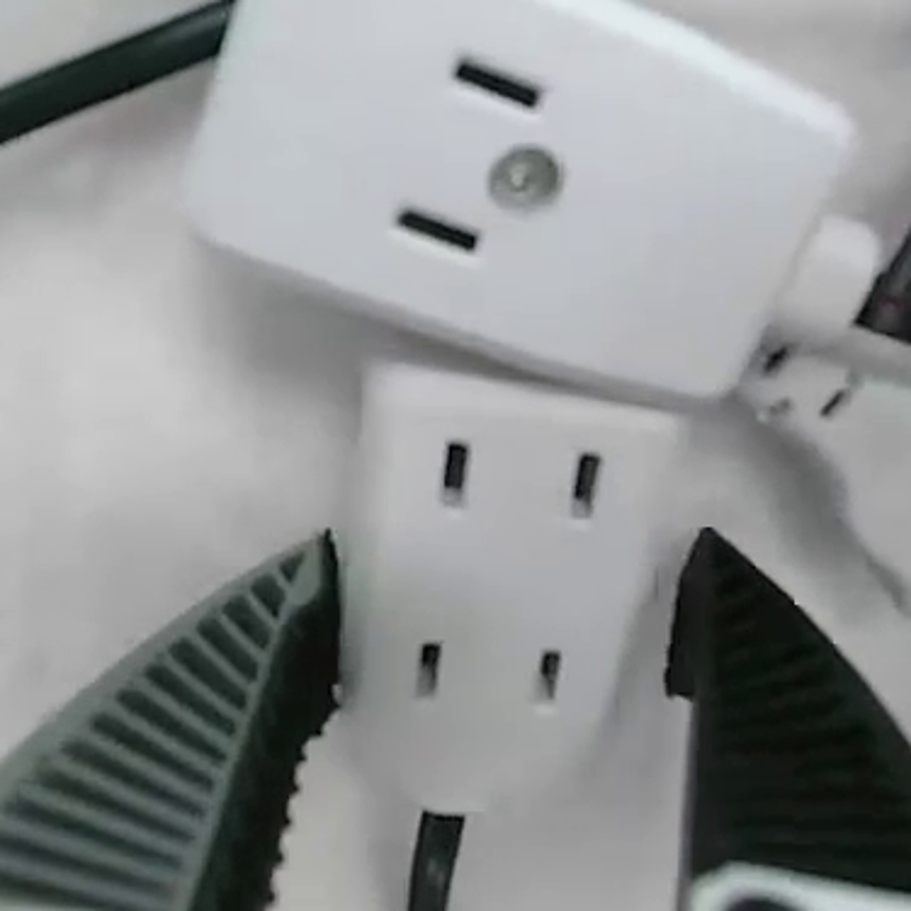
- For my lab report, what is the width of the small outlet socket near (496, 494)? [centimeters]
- 2.9 centimeters
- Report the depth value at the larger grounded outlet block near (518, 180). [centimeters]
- 8.8 centimeters
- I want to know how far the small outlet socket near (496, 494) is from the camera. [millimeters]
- 102 millimeters
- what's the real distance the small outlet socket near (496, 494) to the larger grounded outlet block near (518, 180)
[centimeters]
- 3.0 centimeters
